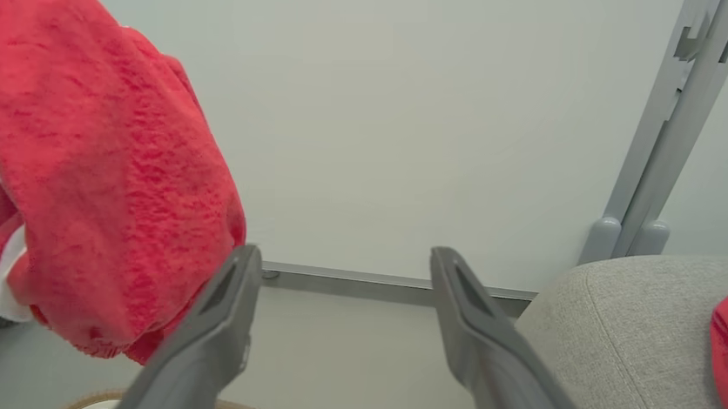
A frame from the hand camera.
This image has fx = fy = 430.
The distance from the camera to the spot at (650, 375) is 28.7 cm.
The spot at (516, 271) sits 71.1 cm from the camera.
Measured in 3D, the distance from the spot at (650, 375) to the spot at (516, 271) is 42.9 cm.
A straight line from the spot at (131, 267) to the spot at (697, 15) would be 64.3 cm long.
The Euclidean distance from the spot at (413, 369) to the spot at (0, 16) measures 64.9 cm.
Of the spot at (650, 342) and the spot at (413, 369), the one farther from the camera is the spot at (413, 369).
